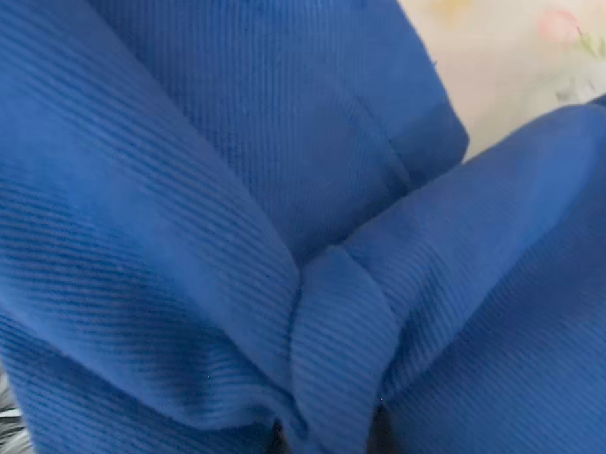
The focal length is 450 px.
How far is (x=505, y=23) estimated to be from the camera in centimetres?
27.3

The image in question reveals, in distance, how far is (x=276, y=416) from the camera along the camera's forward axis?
79 millimetres

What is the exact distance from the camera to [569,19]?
10.20 inches

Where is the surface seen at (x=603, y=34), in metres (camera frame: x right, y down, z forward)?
(0.184, -0.111, 0.252)

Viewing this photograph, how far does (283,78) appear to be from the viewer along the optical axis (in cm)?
10.0

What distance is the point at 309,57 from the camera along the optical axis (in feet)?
0.335

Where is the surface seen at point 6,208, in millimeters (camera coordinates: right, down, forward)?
(-46, -3, 73)

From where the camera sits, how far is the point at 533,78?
0.267 meters

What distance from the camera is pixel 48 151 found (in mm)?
70

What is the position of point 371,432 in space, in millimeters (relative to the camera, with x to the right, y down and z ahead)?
(13, 35, 85)

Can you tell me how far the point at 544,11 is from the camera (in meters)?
0.265

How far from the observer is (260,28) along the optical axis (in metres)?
0.096
